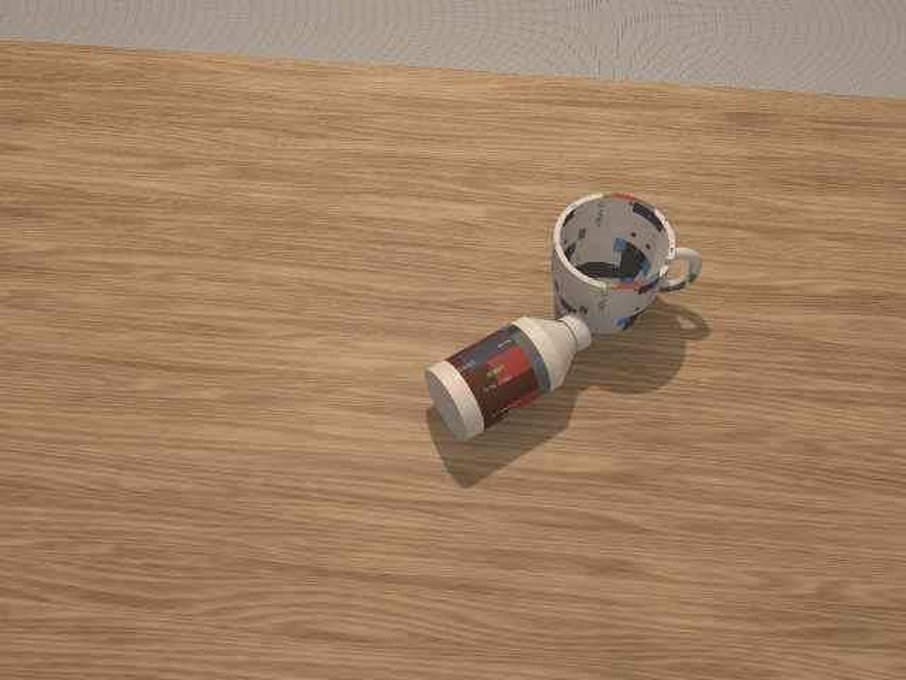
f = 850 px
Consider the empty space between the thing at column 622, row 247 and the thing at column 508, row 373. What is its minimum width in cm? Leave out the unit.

0.7

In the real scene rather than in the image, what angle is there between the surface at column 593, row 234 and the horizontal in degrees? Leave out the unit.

83

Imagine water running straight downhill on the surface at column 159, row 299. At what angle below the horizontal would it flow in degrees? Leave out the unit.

0

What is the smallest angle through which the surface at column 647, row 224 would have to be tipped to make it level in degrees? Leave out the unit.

88

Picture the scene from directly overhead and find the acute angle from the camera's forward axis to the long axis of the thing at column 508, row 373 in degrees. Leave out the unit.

58

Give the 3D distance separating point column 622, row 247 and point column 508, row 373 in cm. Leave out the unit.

18.1

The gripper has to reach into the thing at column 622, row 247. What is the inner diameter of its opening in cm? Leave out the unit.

8.7

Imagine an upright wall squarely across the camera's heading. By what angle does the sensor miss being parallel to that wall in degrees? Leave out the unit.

59

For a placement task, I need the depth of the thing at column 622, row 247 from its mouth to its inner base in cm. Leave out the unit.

7.8

